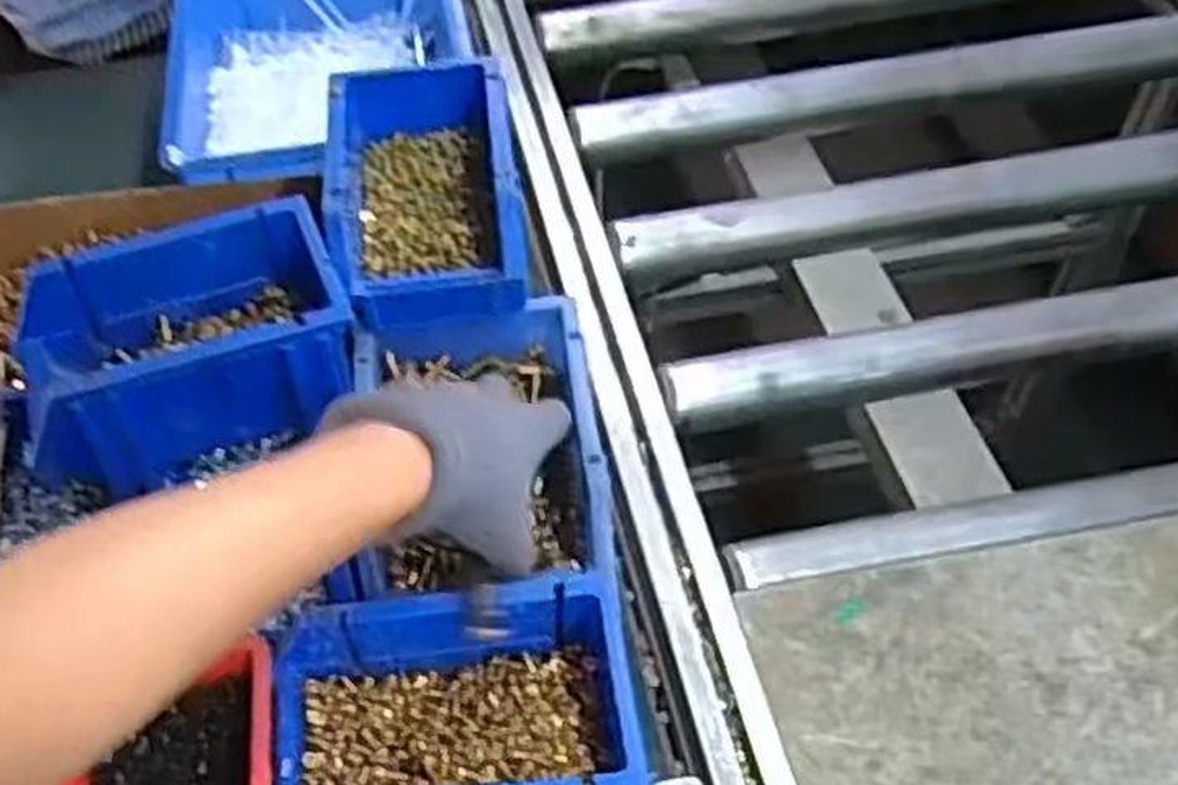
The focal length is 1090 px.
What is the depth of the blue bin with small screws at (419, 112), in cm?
60.6
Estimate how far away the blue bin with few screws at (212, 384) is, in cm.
52.7
